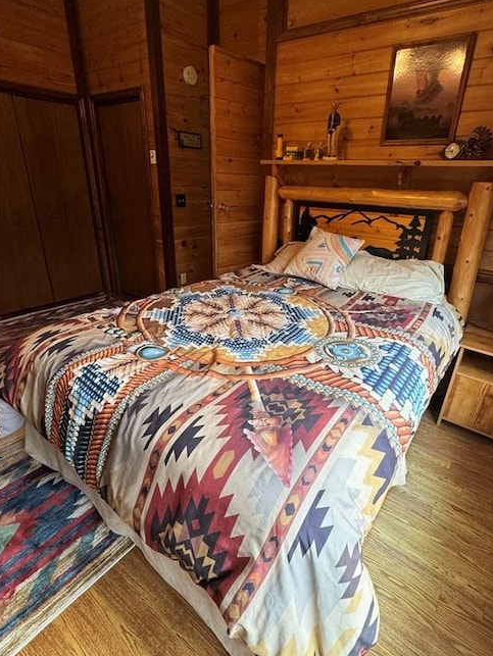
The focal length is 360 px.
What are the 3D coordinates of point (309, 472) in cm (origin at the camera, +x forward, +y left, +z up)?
(92, -17, -37)

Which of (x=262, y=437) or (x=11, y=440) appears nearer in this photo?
(x=262, y=437)

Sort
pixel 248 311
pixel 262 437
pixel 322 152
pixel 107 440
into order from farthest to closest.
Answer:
pixel 322 152, pixel 248 311, pixel 107 440, pixel 262 437

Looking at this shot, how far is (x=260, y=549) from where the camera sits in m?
0.85

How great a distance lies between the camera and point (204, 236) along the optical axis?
386cm

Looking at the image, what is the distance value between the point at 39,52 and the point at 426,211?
3.60 meters

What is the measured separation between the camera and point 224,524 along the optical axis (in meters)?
0.91

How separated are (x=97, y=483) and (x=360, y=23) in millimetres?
3039

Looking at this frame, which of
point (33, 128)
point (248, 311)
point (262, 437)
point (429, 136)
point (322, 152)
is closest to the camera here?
point (262, 437)

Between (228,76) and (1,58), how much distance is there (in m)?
1.96

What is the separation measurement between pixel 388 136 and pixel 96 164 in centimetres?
288

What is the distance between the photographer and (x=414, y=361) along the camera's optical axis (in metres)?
1.46

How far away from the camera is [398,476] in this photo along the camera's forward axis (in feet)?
4.01

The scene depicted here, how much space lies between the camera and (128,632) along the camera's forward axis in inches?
47.4

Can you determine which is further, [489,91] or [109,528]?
[489,91]

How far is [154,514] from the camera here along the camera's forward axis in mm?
1051

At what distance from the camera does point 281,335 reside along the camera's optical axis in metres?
1.62

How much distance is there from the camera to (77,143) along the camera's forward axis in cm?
363

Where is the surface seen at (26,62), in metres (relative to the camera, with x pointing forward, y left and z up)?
(3.18, 1.93, 2.34)

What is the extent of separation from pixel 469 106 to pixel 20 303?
402cm

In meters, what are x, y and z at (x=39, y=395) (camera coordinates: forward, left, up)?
(1.47, 0.83, -0.27)

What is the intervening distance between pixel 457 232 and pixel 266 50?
6.70 feet

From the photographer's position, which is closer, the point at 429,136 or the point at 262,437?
the point at 262,437
